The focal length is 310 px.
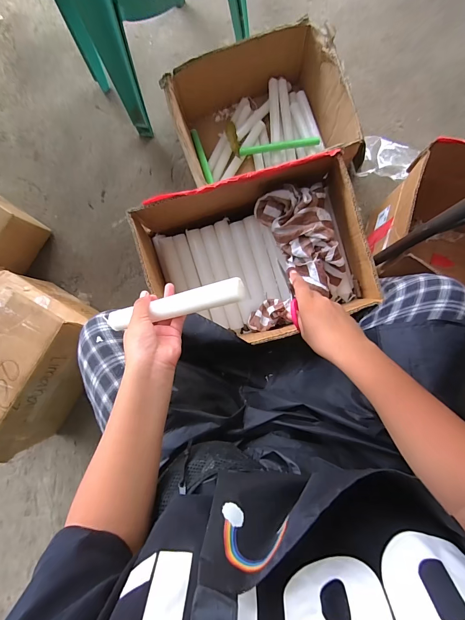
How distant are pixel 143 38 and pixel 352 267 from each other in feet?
3.631

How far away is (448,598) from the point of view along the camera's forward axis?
18.0 centimetres

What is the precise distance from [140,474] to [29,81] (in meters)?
1.406

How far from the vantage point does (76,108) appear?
1086mm

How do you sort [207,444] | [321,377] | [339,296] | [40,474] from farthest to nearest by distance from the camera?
[40,474] → [339,296] → [321,377] → [207,444]

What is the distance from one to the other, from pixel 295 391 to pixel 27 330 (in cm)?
64.1

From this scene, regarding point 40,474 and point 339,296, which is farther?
point 40,474

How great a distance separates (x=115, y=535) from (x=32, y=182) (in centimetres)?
116.1

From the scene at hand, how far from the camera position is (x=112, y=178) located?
3.466 feet

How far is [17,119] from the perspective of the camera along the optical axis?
110.7 centimetres

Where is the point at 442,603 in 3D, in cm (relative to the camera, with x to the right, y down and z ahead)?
(12.1, 16.9, 17.9)

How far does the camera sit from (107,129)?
1.076 metres

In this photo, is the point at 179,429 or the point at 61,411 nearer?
the point at 179,429

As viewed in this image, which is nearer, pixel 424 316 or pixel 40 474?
pixel 424 316

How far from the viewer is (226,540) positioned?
0.218 metres

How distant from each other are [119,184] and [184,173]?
22.3 centimetres

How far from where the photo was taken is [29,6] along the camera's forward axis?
1.122 m

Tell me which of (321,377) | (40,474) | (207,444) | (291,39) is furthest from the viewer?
(40,474)

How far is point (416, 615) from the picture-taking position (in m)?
0.182

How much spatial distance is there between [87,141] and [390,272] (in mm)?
1049

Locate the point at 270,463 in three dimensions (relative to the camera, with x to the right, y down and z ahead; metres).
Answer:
(0.045, 0.182, 0.370)

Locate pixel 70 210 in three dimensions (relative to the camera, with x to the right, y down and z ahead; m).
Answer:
(-0.552, -0.339, 1.066)

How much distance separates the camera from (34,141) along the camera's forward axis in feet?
3.578
